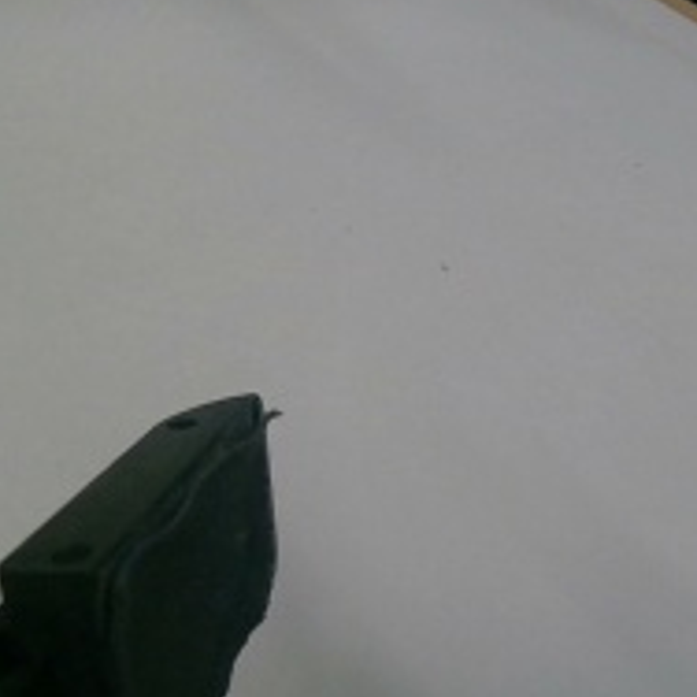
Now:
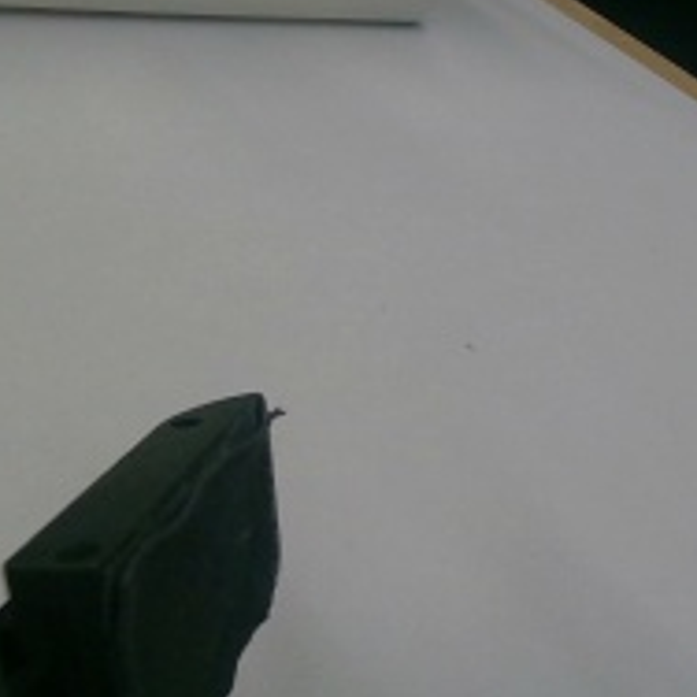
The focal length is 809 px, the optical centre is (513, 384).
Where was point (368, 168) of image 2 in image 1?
[341, 96]
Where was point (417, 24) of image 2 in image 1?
out of view
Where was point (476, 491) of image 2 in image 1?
[476, 428]
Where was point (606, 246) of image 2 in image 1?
[599, 169]
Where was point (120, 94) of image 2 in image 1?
[66, 26]
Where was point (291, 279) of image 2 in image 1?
[264, 215]
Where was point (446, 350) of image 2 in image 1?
[436, 282]
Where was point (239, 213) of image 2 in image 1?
[203, 147]
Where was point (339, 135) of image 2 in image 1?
[307, 62]
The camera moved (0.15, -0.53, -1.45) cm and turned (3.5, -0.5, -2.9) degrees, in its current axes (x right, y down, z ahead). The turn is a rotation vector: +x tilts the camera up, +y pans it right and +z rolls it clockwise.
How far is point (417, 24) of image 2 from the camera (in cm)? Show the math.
Match in image 1: out of view, so can't triangulate
Estimated depth ≈ 41.7 cm
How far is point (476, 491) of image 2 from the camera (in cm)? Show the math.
Match in image 1: (476, 428)
Lens distortion: small
Without the rotation = (476, 428) rotated by (-3.5, 0.5, 2.9) degrees = (479, 476)
Shift in y = 476 − 491 = -15 px
Pixels from centre = 476 − 384 = 92 px
Depth = (focal length × move down − pixels from centre × move ahead) ÷ shift = (809 × (-0.53) − 92 × (-1.45)) ÷ (-15) = (-428.77 − (-133.4)) ÷ (-15) = -295.37 ÷ (-15) = 19.7 cm
